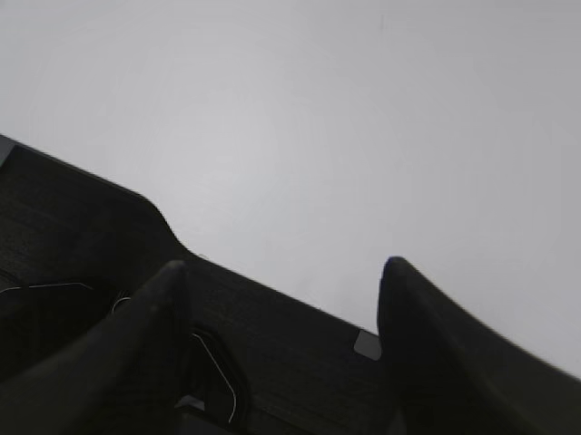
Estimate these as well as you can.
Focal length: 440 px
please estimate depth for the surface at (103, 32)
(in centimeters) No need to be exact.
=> 36 centimeters.
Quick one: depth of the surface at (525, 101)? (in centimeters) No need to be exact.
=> 35 centimeters.
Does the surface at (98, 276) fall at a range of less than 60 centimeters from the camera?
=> No.
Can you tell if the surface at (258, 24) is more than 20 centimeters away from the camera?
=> Yes.
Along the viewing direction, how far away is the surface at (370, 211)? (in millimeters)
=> 322 millimeters.
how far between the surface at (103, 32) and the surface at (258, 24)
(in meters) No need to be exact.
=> 0.12 meters.
